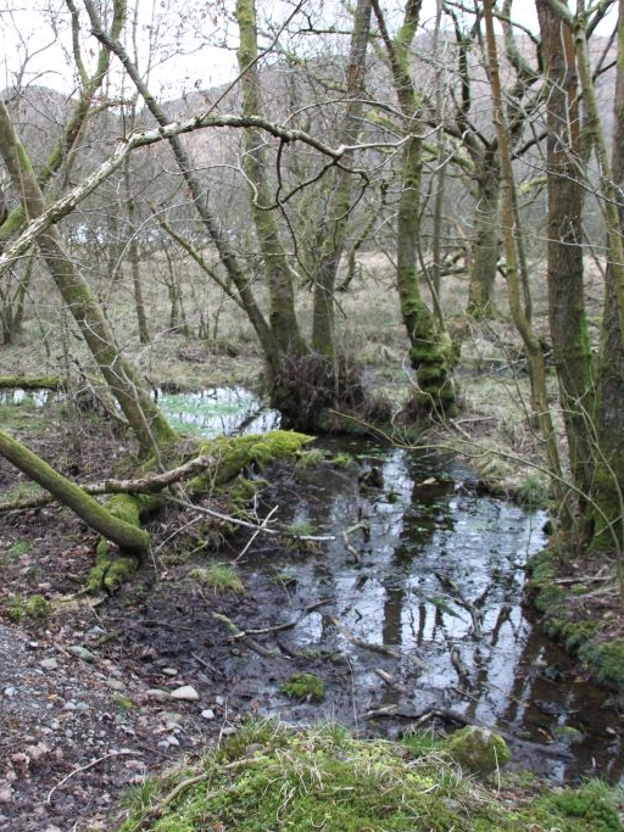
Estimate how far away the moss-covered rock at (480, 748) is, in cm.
353.5
